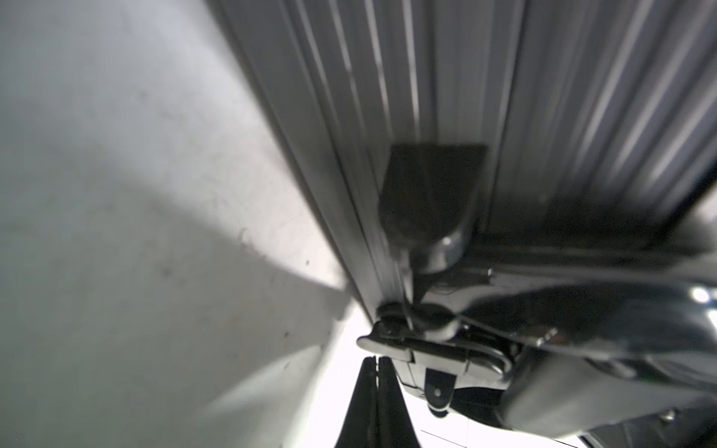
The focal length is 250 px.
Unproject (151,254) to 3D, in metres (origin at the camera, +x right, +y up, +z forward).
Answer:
(-0.032, -0.004, 0.037)

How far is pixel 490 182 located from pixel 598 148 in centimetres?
1.7

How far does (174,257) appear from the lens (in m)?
0.040

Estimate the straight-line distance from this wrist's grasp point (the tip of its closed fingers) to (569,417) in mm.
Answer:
113

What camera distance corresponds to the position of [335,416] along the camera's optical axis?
0.067 m

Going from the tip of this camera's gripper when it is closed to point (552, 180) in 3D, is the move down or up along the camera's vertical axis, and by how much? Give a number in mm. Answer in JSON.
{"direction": "up", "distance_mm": 58}

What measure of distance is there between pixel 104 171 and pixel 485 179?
0.060 meters

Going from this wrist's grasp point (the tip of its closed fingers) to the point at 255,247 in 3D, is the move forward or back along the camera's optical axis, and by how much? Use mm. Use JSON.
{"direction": "back", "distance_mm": 41}

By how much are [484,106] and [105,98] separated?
5.4 centimetres

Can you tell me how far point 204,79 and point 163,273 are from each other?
29 millimetres

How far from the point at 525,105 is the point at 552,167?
0.040 feet

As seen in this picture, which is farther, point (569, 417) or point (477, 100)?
point (569, 417)

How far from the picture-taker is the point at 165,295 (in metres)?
0.040

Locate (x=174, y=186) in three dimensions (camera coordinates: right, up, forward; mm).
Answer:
(-29, 5, 38)

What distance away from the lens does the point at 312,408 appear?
0.099m

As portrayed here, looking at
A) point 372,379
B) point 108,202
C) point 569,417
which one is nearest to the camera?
point 108,202

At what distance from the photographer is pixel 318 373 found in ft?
0.330

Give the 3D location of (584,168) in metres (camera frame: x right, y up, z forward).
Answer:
(0.039, 0.009, 0.044)

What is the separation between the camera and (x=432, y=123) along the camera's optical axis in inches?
1.82

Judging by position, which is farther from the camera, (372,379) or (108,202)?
(372,379)

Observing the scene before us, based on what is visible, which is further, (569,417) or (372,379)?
(569,417)

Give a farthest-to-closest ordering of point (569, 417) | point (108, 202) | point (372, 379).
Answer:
1. point (569, 417)
2. point (372, 379)
3. point (108, 202)

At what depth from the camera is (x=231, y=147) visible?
44mm

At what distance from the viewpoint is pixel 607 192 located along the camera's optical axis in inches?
1.78

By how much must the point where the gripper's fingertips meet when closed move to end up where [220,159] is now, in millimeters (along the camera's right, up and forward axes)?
(-25, 61, -53)

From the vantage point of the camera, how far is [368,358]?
0.285 ft
